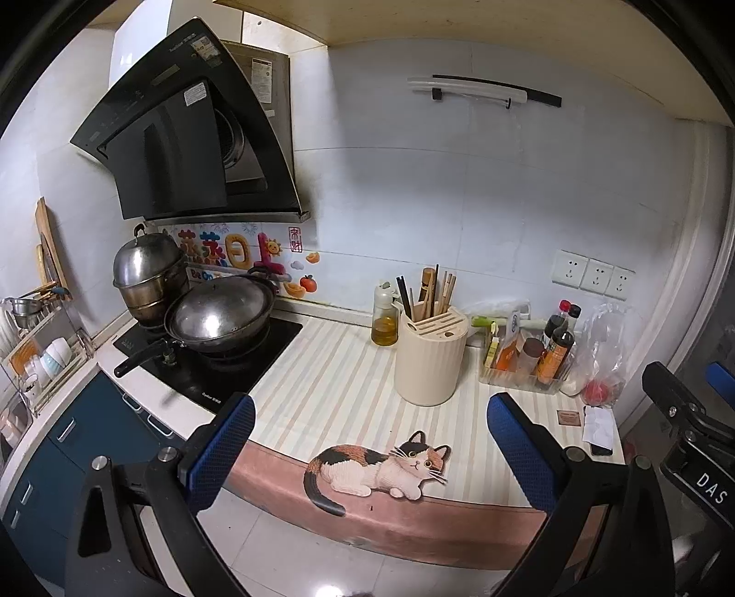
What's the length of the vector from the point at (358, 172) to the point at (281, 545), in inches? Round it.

56 in.

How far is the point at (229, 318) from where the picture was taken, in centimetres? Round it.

67 cm.

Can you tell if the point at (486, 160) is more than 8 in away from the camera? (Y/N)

Y.

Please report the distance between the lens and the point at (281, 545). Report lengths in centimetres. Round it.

85 cm.

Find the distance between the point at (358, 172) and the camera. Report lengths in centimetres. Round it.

63 cm.

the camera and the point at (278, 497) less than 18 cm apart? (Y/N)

N.

